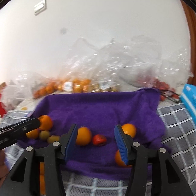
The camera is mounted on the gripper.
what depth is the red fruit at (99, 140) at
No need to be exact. 16 cm
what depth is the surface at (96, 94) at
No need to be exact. 28 cm
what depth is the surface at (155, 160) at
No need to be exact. 5 cm
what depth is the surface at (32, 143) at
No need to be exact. 17 cm
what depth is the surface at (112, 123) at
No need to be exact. 21 cm
